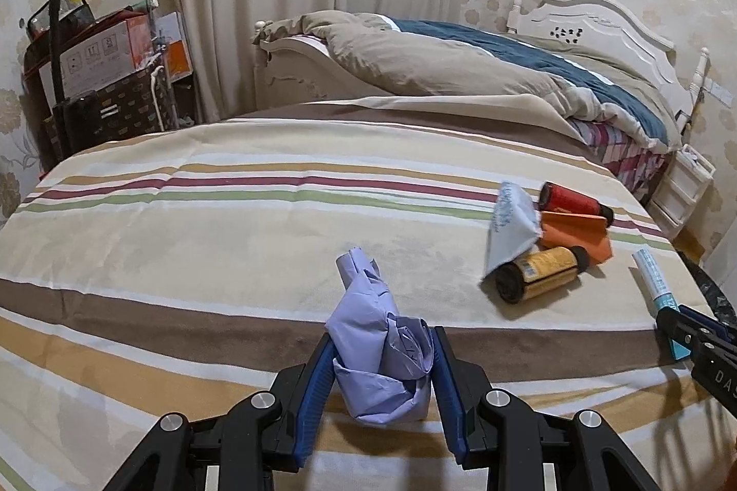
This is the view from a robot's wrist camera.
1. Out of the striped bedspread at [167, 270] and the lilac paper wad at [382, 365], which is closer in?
The lilac paper wad.
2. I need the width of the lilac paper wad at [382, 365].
1.3 inches.
